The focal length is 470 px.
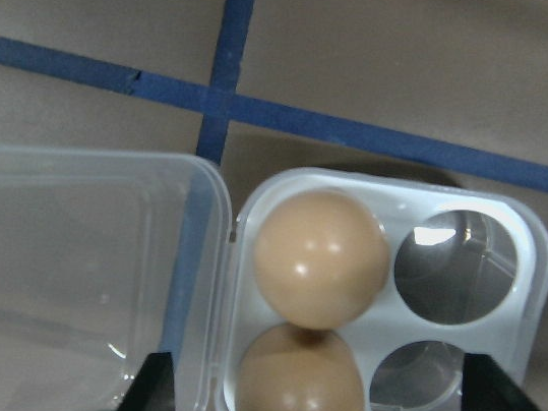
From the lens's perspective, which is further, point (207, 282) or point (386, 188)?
point (207, 282)

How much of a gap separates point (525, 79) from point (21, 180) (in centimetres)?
19.0

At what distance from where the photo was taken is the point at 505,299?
156 mm

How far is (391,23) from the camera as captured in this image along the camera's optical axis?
6.71 inches

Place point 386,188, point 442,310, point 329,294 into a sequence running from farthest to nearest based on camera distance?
point 442,310
point 386,188
point 329,294

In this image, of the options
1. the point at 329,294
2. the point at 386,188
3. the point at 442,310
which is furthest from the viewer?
the point at 442,310

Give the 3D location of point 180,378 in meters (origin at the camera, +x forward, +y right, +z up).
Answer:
(0.184, -0.037, -0.068)

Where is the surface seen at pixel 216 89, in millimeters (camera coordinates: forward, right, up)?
(172, -21, 42)

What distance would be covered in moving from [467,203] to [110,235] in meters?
0.127

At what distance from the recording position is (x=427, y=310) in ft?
0.554

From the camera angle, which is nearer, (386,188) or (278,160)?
(386,188)

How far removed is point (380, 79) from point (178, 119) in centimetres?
7.6

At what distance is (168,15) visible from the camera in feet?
0.551

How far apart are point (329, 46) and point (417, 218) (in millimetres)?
70

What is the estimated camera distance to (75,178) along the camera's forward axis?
17.4 centimetres

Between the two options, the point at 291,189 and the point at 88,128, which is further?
the point at 88,128

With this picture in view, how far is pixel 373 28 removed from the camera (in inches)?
6.72

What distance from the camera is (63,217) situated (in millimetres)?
176

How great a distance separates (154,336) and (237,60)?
11.0 centimetres

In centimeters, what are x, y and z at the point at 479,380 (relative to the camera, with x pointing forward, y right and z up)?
(12.6, 5.5, -4.7)

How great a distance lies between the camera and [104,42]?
169 mm

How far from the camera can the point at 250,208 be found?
14.8 cm

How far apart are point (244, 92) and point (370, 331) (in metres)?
0.096
